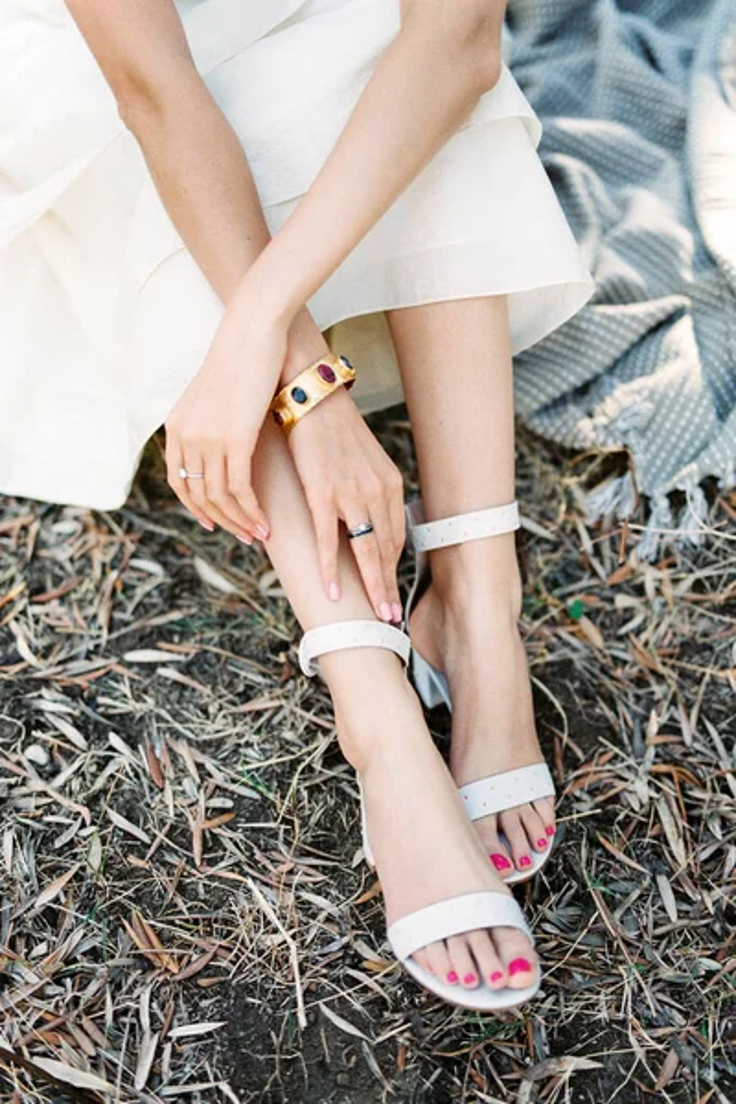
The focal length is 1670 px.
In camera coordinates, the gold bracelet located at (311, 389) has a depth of 108.2 cm.
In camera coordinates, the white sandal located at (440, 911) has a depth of 104.1 cm.
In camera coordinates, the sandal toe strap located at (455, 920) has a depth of 103.6 cm.
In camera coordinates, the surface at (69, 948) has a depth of 111.6 cm.
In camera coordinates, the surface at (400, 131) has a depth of 106.6 cm.
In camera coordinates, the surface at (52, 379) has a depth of 125.3 cm.
